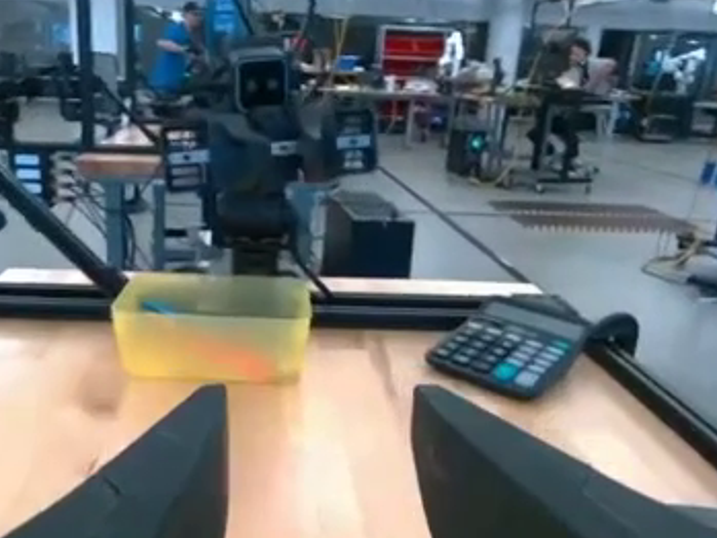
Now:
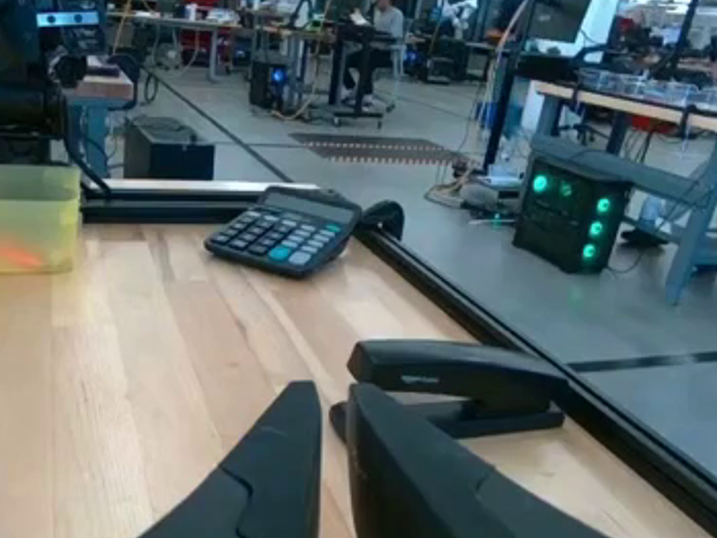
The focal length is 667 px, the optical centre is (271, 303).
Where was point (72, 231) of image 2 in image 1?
[302, 345]
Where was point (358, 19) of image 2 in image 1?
[566, 83]
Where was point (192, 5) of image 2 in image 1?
[390, 76]
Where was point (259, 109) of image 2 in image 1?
[456, 176]
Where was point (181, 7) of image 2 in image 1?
[380, 78]
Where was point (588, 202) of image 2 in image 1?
out of view
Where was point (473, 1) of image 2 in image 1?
[700, 52]
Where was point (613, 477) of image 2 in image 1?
out of view
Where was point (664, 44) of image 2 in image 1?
out of view
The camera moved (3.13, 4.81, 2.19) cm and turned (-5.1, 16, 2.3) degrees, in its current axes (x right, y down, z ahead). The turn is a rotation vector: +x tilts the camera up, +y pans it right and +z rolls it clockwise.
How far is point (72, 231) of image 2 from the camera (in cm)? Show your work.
Match in image 1: (302, 345)
Lens distortion: small
With the camera's turn undone = (302, 345) rotated by (5.1, -16, -2.3) degrees = (113, 288)
Parallax in y = 288 - 231 = 57 px
Pixels from centre = 288 - 303 = -15 px
Depth = (focal length · move down - pixels from centre · move ahead) / parallax = (667 · 4.81 - (-15) · 2.19) / 57 = (3208.27 - (-32.85)) / 57 = 3241.12 / 57 = 56.9 cm
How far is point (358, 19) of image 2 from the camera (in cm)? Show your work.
Match in image 1: (566, 83)
Lens distortion: small
With the camera's turn undone = (566, 83) rotated by (5.1, -16, -2.3) degrees = (359, 27)
Parallax in y = 27 - 19 = 8 px, too small to triangulate
Estimated depth ≈ 476.3 cm
